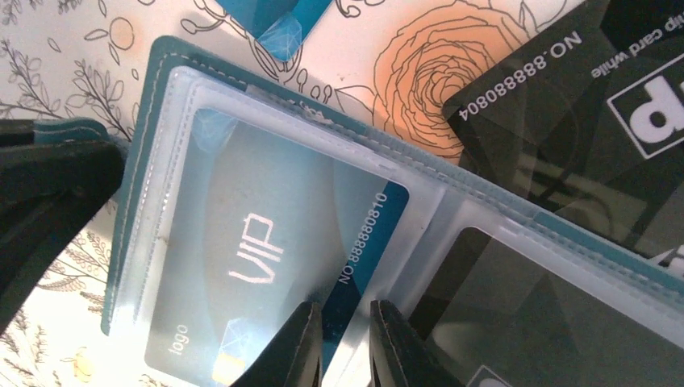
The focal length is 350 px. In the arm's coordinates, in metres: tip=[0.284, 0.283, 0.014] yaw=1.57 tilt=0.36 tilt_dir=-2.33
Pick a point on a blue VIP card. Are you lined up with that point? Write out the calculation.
Blue VIP card: at (285, 215)
Spot straight below the gripper: (350, 319)
Gap right in the picture ~ -0.014 m
Gap up in the picture ~ 0.031 m
Picture right, in the arm's axes = (cos(yaw), sin(yaw)) = (cos(1.57), sin(1.57)) = (0.001, 1.000)
Picture up, in the arm's axes = (-sin(yaw), cos(yaw)) = (-1.000, 0.001)
Move = gap right * picture right + gap up * picture up = -0.014 * (0.001, 1.000) + 0.031 * (-1.000, 0.001) = (-0.031, -0.014) m
New position = tip + move = (0.284, 0.283) + (-0.031, -0.014) = (0.253, 0.269) m
Distance to move = sqrt((-0.031)**2 + (-0.014)**2) = 0.034 m
Lined up (within 0.02 m)? 0.034 >= 0.02, so no
